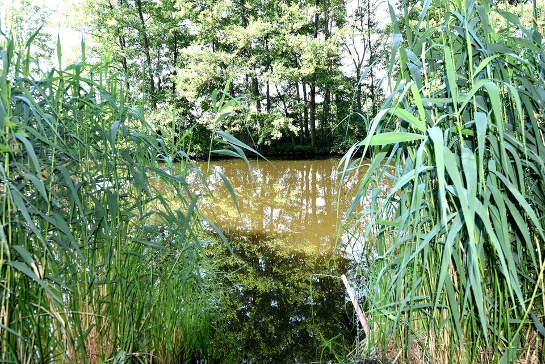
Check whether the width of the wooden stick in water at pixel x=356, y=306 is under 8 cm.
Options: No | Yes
Yes
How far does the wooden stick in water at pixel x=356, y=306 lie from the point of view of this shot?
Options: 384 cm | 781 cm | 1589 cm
384 cm
